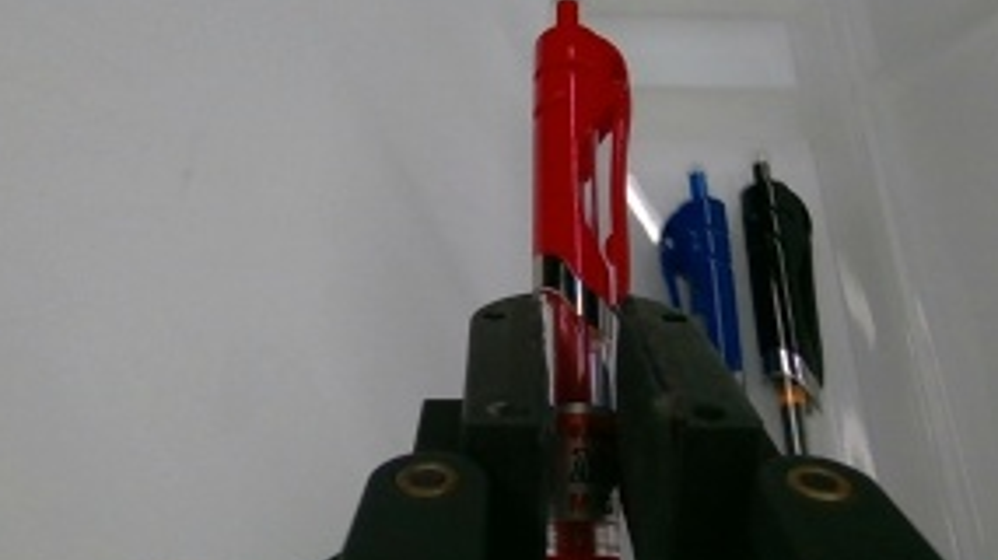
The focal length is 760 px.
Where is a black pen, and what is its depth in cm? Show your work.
Pixel: (779, 274)
Endpoints: (755, 309), (814, 302)
Apparent span = √((814 - 755)² + (309 - 302)²) = 59 px
Actual span ≈ 1.3 cm
Depth = focal length · actual span / apparent span = 760 · 1.3 / 59 = 16.7 cm
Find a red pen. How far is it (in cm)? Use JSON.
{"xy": [583, 145], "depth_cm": 12.1}
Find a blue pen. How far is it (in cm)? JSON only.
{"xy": [702, 271], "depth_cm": 17.5}
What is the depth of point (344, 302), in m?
0.18
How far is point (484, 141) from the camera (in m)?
0.20
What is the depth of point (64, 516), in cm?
15.9
